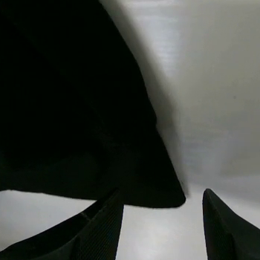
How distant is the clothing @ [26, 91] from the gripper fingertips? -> 7.8 cm.
